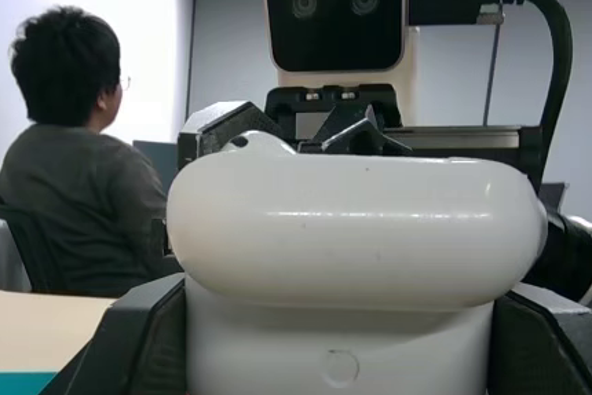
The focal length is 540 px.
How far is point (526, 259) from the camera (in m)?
0.076
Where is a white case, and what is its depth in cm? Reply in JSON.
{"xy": [350, 325], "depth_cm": 8.5}
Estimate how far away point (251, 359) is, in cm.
8.6
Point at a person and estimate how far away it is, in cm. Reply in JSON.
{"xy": [76, 174], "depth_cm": 95.0}
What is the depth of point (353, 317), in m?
0.084
